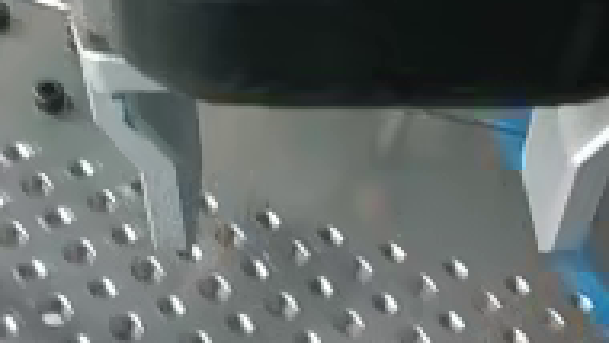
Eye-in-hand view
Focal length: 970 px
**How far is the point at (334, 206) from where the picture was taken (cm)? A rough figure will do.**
I'd say 31cm.

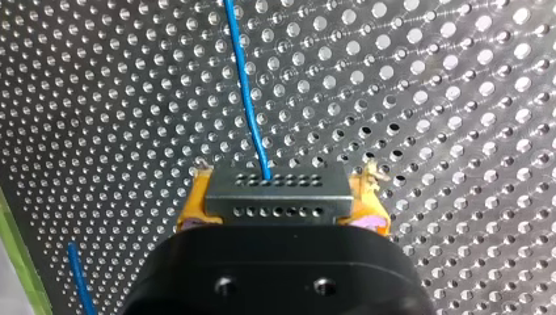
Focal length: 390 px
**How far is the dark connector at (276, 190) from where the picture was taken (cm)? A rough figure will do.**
I'd say 11cm.

